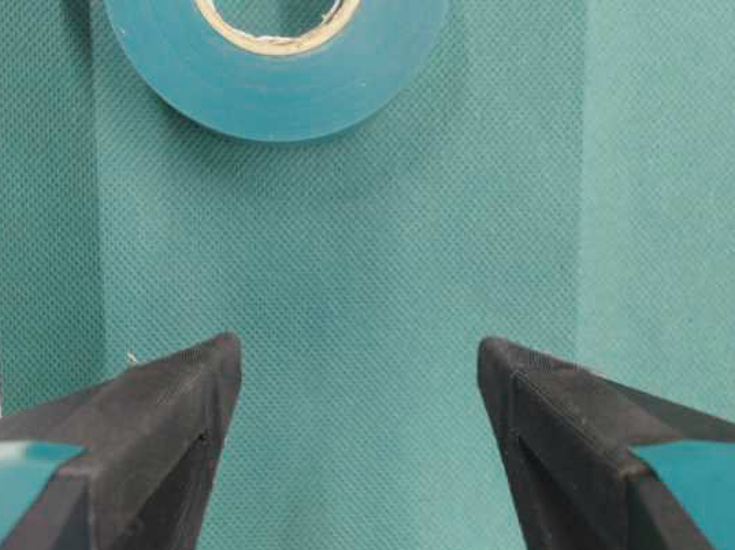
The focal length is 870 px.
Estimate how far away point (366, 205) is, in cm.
19.8
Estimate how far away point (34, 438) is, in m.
0.11
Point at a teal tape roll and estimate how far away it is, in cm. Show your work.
Pixel: (262, 89)
Opposite edges: (138, 71), (415, 71)
Size in the image = 415 - 138 = 277 px
Real size ≈ 5.6 cm
Distance from the camera = focal length × real size / size in the image = 870 × 5.6 / 277 = 17.6 cm
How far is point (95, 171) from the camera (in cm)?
19.4
